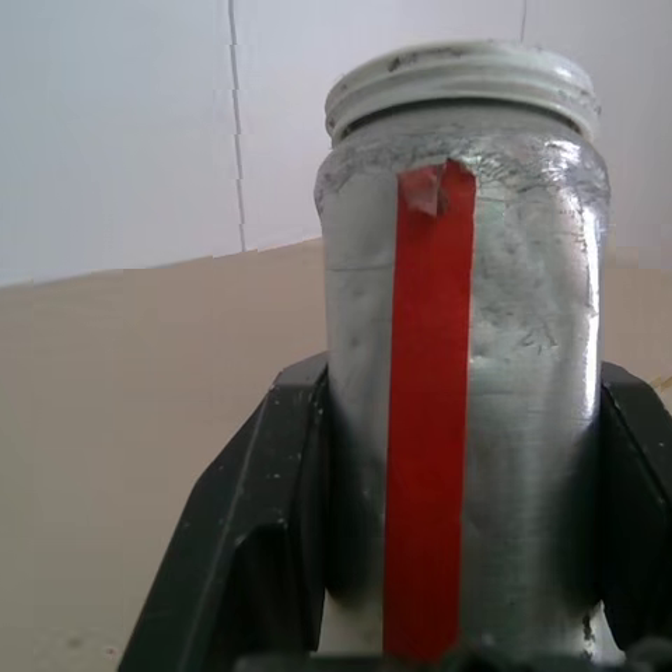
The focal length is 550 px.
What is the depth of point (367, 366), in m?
0.069
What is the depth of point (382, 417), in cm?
6.7
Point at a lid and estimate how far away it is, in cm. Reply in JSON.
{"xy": [493, 70], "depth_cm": 6.6}
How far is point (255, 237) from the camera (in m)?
0.562
